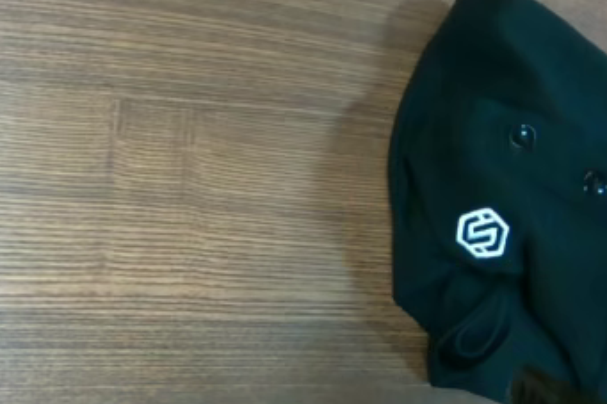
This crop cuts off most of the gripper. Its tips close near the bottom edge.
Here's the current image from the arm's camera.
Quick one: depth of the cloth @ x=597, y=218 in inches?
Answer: about 10.9 in
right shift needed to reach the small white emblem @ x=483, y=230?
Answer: yep
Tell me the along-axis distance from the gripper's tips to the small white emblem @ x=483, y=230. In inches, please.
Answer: about 6.5 in
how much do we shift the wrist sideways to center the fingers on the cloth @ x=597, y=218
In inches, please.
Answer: right 7.0 in
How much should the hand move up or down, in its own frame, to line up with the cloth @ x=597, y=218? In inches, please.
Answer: down 2.4 in
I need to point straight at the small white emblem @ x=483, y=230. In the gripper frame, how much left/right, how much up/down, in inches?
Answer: right 4.8 in, down 2.6 in
